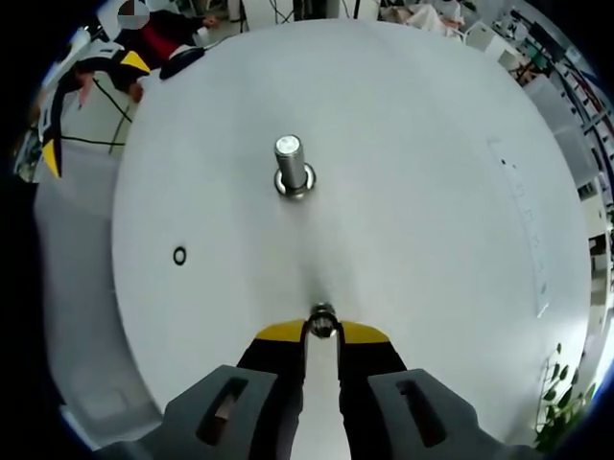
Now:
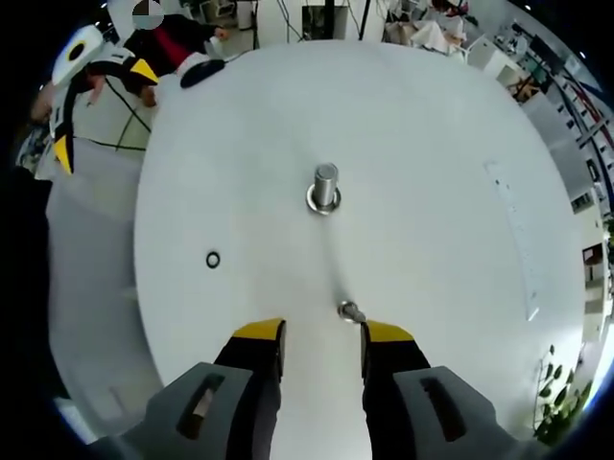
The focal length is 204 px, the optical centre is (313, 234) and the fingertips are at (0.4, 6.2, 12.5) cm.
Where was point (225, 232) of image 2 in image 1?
[193, 225]
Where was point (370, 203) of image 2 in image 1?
[357, 185]
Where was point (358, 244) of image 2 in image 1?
[339, 233]
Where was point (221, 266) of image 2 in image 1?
[187, 263]
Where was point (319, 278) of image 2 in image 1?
[291, 273]
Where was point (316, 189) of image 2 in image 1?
[282, 169]
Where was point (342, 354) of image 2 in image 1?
[317, 358]
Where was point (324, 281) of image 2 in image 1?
[297, 276]
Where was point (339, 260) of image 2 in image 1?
[316, 251]
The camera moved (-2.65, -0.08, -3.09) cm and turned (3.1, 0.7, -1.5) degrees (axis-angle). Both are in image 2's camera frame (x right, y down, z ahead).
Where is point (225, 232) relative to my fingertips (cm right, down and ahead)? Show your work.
Same point in image 1: (193, 225)
Lens distortion: too large to triangulate
Depth by eye ≈ 21.1 cm
Right of the camera ≈ -9.7 cm
Down from the camera ≈ -0.2 cm
From the fingertips = (right, down, depth) - fingertips = (-9.7, -0.2, 21.1) - (0.4, 6.2, 12.5) = (-10.1, -6.4, 8.6) cm
If I closed now, would that point be between the fingertips? no
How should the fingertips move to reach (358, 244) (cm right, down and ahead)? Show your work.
Same point in image 1: (339, 233)
Lens distortion: small
With the camera's turn undone = (339, 233) rotated by (-3.1, -0.7, 1.5) degrees = (336, 245)
Disparity in x = 336 - 358 = -22 px
Pixels from centre = 336 - 313 = 23 px
Depth = (focal length · move right - pixels from centre · move ahead) / disparity = (204 · (-2.65) - 23 · (-3.09)) / (-22) = (-540.6 - (-71.07)) / (-22) = -469.53 / (-22) = 21.3 cm
Right of the camera = (x - centre x) · depth / focal length = (358 - 313) · 21.3 / 204 = 4.7 cm
Down from the camera = (y - centre y) · depth / focal length = (244 - 234) · 21.3 / 204 = 1.0 cm
From the fingertips = (right, down, depth) - fingertips = (4.7, 1.0, 21.3) - (0.4, 6.2, 12.5) = (4.3, -5.2, 8.8) cm
If I closed now, would that point be between the fingertips? no
